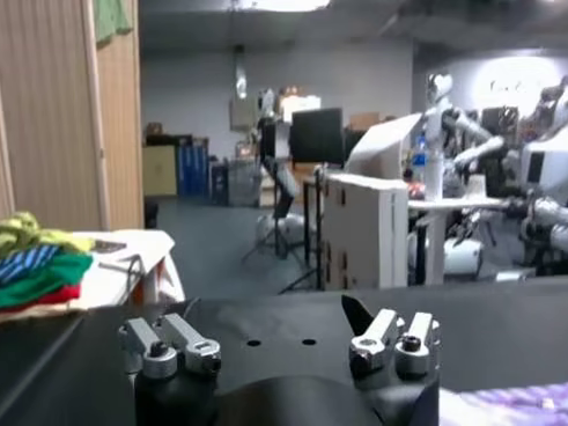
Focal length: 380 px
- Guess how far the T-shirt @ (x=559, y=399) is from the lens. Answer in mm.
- Approximately 365 millimetres
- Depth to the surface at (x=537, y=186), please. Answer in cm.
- Approximately 202.5 centimetres
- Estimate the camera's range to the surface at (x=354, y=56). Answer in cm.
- Approximately 775.8 centimetres
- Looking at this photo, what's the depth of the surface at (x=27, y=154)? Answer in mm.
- Approximately 1940 millimetres
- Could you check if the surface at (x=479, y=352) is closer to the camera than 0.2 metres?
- No
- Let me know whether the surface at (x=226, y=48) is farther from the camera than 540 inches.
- No
